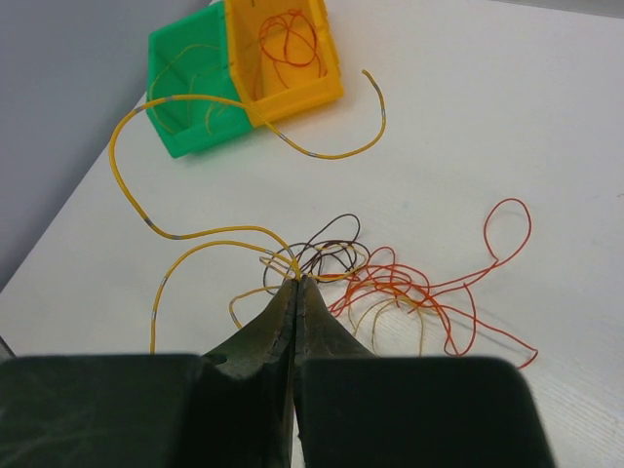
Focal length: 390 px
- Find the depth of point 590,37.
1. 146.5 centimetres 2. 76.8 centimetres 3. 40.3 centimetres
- 3
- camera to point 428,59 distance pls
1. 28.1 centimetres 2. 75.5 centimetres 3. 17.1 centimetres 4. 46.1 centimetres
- 4
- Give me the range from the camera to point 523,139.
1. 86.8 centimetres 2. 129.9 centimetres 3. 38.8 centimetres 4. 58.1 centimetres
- 3
